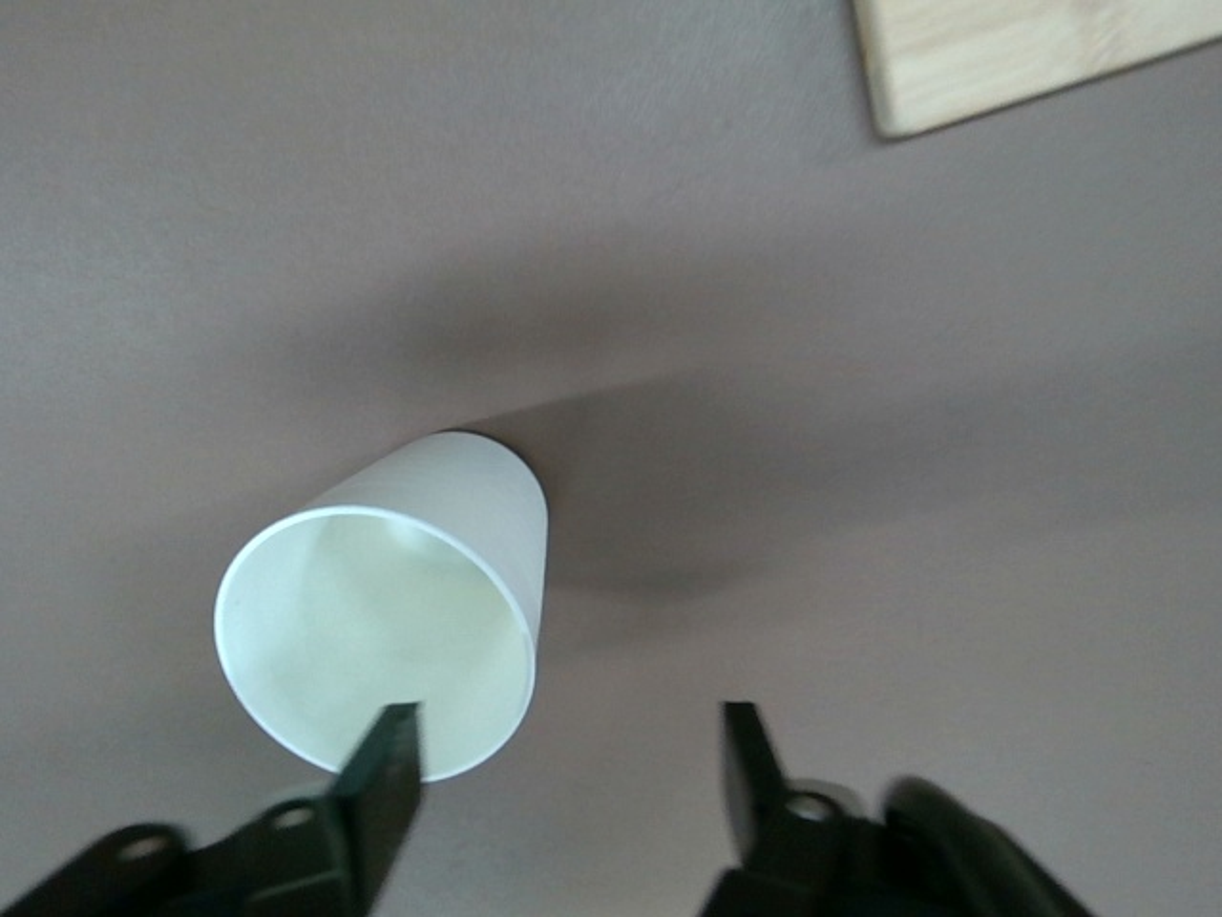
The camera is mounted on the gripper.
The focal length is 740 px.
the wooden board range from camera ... 0.185 metres
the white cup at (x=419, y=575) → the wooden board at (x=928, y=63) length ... 0.211 metres
